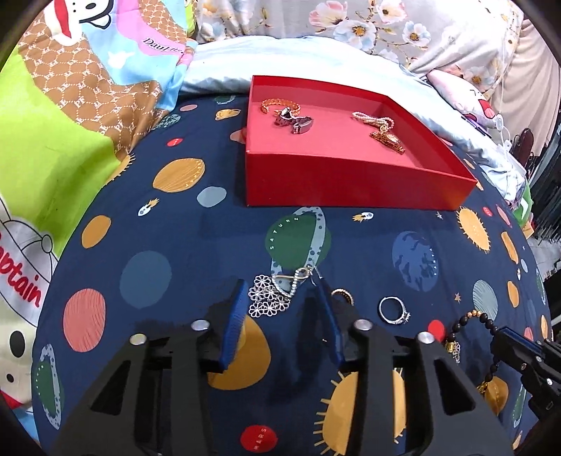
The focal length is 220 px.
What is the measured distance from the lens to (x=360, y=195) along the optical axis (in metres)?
0.162

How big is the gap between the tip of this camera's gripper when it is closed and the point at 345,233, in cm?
6.4

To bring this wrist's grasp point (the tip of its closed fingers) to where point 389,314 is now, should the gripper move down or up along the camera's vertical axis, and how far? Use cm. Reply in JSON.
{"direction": "down", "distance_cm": 2.2}

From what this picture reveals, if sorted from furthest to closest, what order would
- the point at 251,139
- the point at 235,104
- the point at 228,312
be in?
1. the point at 235,104
2. the point at 251,139
3. the point at 228,312

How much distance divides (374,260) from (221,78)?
35.3cm

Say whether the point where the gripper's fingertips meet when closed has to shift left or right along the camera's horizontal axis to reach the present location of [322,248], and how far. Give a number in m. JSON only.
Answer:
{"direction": "right", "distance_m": 0.029}

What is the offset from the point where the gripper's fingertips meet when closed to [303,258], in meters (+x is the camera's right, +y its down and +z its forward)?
(0.015, -0.015, 0.011)

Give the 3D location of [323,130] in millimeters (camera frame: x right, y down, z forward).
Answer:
(56, -128, 260)

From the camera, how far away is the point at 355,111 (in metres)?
0.319

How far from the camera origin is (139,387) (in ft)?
0.137

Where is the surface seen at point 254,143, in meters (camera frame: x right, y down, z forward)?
(-0.029, -0.091, 0.219)

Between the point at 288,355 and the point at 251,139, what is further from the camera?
the point at 251,139

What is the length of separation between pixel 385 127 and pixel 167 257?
33.8 centimetres

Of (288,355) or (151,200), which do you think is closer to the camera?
(288,355)

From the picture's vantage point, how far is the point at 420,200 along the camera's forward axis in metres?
0.174

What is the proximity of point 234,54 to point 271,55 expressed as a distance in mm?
103

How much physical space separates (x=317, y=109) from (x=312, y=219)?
23.3 centimetres

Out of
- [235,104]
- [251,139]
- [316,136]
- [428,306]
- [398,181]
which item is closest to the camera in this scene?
[428,306]

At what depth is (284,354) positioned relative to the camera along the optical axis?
10.3 centimetres

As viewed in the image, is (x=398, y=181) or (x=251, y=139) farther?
(x=251, y=139)

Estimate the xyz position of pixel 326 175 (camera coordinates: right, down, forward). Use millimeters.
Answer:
(32, -36, 143)

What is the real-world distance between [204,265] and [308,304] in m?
0.069

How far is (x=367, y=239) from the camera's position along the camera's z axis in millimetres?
156

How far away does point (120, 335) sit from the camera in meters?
0.092

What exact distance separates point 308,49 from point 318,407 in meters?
1.043

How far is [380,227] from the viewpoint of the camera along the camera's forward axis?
0.539ft

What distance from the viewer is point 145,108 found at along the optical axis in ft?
0.729
